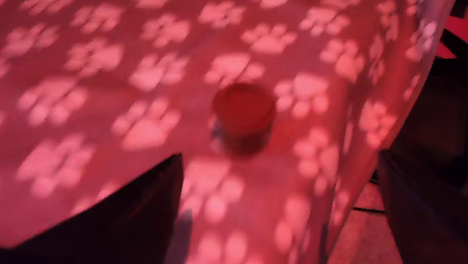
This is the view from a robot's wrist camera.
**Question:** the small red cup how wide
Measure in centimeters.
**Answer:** Approximately 2.5 centimetres.

